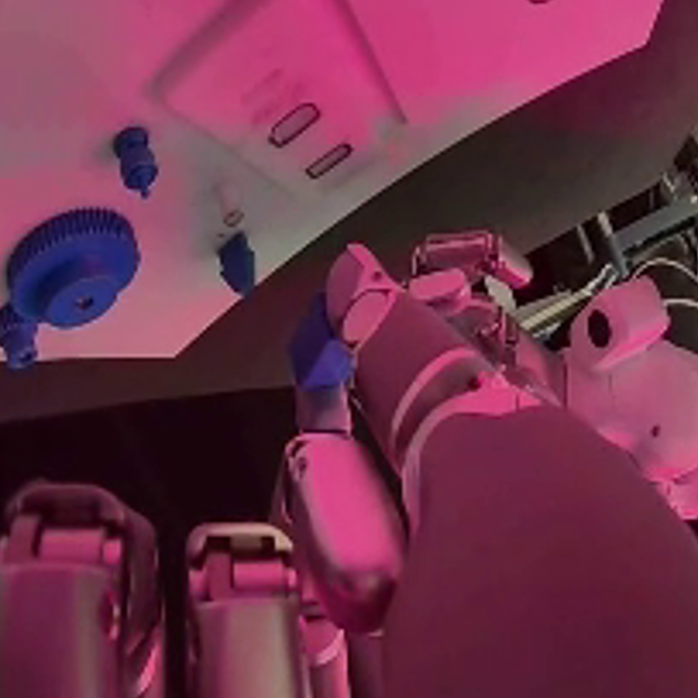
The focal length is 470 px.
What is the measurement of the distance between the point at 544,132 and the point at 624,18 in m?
0.121

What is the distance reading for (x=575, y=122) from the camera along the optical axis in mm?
333

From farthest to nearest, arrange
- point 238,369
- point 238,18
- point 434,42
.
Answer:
1. point 238,369
2. point 434,42
3. point 238,18

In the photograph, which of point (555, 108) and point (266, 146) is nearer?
point (266, 146)

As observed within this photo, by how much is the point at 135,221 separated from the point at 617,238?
1328mm

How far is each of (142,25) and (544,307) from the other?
158.7 centimetres

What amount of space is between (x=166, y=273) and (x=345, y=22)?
156mm

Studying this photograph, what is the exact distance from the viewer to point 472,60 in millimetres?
211

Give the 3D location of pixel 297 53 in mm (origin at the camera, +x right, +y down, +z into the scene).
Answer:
(-21, -90, 169)

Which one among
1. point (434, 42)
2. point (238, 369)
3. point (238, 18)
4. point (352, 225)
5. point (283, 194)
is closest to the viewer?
point (238, 18)

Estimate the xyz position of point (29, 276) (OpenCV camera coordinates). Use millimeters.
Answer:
(-137, -31, 179)

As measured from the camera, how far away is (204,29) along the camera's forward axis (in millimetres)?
148

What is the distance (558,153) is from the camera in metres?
0.378

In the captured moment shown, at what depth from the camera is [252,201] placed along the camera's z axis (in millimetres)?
251

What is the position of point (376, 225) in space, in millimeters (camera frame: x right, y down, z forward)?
(20, -78, 361)

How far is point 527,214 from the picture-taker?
1.637ft

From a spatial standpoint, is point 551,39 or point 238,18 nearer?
point 238,18

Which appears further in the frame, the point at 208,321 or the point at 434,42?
the point at 208,321

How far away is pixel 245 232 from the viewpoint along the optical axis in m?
0.277

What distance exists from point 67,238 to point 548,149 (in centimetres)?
34.8

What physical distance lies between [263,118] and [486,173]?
0.228 metres

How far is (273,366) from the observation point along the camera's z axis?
57.9cm

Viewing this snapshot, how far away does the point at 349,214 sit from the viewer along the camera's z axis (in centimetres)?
32.7
